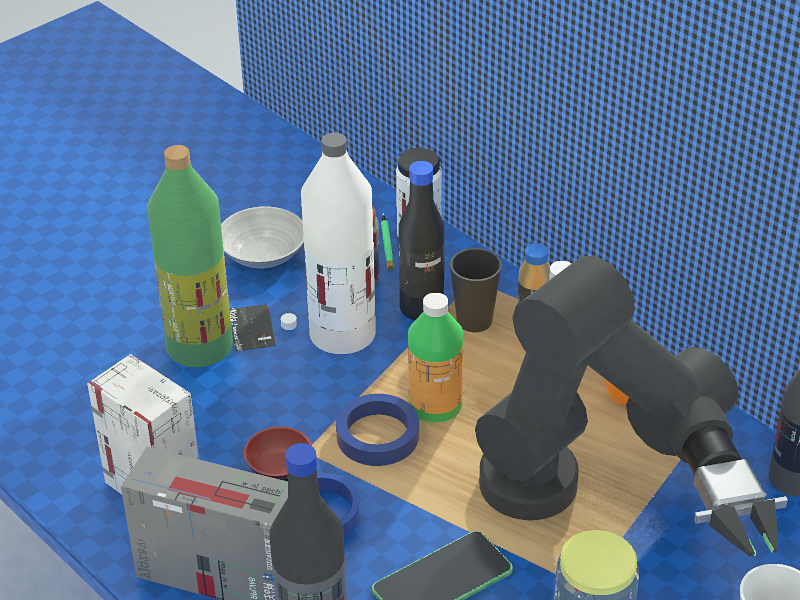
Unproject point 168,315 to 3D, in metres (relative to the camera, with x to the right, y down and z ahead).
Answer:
(-0.295, 0.020, 2.152)

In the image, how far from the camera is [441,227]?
2180mm

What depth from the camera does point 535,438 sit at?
190.6 cm

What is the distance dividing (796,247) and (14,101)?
1.23m

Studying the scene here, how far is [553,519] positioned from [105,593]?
526 millimetres

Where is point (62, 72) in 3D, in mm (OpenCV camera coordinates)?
(-547, -369, 2733)

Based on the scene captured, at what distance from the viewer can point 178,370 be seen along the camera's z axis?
2.19m

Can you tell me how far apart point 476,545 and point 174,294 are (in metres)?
0.50

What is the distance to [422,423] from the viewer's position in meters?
2.11

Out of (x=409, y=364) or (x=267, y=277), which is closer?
(x=409, y=364)

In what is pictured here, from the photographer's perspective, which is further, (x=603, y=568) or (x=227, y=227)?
(x=227, y=227)

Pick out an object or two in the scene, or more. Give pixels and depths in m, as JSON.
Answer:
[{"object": "phone", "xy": [447, 572], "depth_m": 1.916}, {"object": "jar", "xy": [597, 568], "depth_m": 1.788}]

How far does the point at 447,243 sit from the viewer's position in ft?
7.82

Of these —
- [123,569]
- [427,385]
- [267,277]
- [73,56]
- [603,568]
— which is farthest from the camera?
[73,56]

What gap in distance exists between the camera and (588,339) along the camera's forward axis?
1760mm

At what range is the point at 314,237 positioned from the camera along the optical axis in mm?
2096

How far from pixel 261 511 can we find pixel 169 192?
447mm

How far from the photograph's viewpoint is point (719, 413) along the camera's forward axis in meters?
1.91
